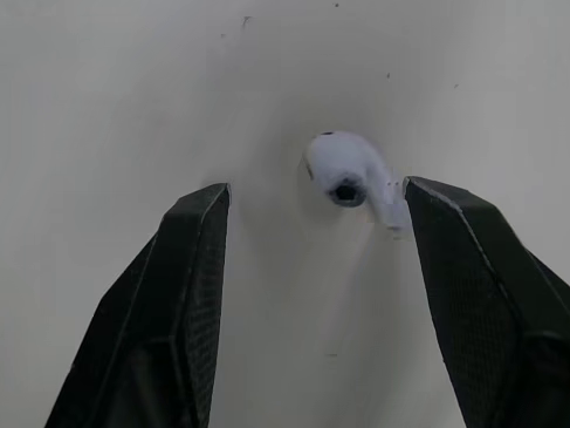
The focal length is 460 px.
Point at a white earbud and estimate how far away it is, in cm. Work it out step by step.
Position in the image: (344, 164)
Opposite edges: (317, 137), (406, 227)
Size in the image = √((406 - 317)² + (227 - 137)²) = 127 px
True size ≈ 3.2 cm
Depth = focal length · true size / size in the image = 460 · 3.2 / 127 = 11.6 cm
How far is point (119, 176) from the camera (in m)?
0.112
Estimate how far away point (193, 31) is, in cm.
10.9
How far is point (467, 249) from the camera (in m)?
0.071
